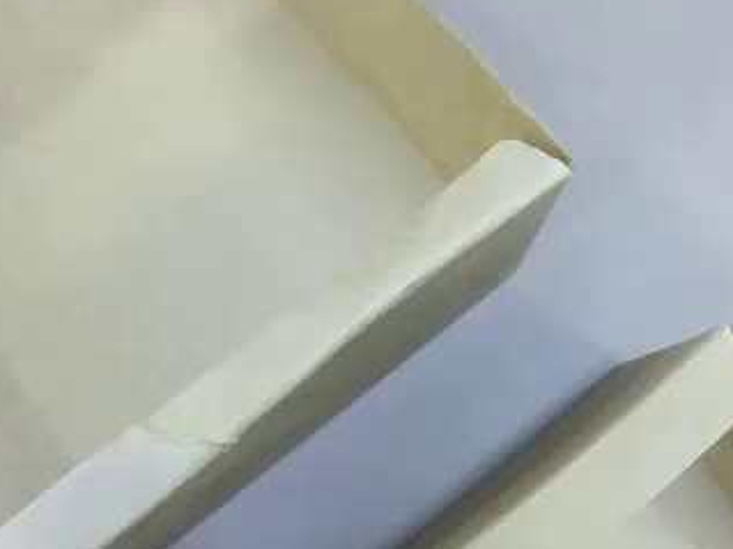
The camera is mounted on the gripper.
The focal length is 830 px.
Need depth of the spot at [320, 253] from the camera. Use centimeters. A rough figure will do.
25 centimetres
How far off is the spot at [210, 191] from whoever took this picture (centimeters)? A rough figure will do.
25 centimetres
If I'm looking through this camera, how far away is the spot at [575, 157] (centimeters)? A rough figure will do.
25 centimetres
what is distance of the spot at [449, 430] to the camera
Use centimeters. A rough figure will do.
23 centimetres
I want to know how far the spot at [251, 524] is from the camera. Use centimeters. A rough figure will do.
23 centimetres
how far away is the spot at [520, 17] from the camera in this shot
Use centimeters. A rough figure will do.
26 centimetres
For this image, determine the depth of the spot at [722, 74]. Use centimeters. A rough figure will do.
26 centimetres
